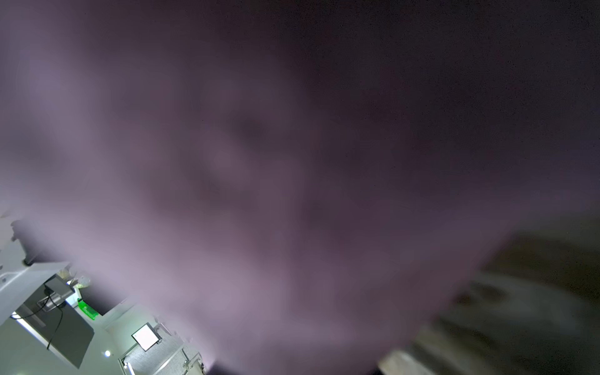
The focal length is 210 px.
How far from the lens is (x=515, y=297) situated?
0.150 feet

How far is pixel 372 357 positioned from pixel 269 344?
3.0 centimetres

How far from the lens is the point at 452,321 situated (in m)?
0.060

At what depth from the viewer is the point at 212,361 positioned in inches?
2.37

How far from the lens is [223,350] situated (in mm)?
61

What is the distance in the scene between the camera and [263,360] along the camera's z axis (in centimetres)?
6.4

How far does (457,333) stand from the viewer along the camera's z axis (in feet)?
0.197

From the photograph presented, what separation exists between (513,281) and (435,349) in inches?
1.56

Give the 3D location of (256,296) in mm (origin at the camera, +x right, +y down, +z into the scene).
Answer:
(-11, 27, 56)

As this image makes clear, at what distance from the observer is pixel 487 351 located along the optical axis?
5.6cm

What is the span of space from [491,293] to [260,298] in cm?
5.6

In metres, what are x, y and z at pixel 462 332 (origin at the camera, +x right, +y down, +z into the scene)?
(0.047, 0.038, 0.059)

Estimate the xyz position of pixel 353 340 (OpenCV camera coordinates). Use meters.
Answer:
(0.016, 0.040, 0.058)

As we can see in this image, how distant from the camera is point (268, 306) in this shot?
0.186ft

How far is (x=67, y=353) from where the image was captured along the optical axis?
714 millimetres
